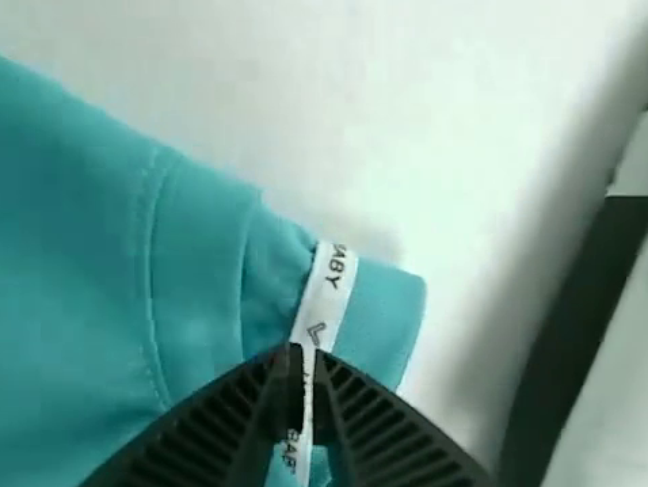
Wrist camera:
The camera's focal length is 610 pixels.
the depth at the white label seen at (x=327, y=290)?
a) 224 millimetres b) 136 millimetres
b) 136 millimetres
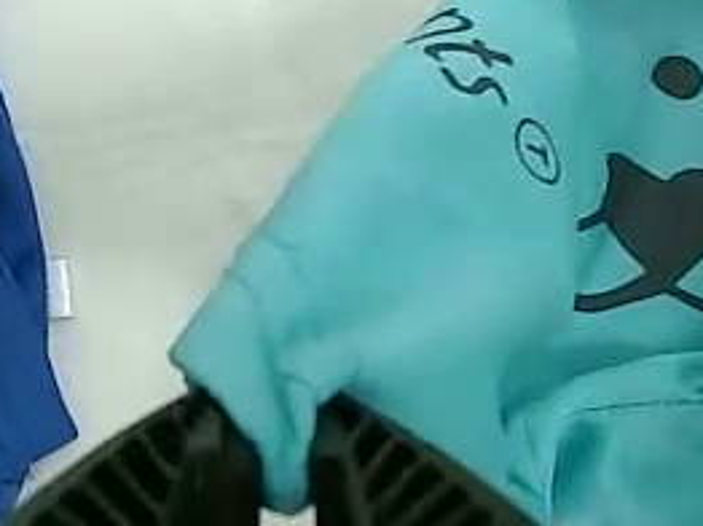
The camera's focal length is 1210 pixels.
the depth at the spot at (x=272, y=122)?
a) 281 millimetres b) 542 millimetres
a) 281 millimetres
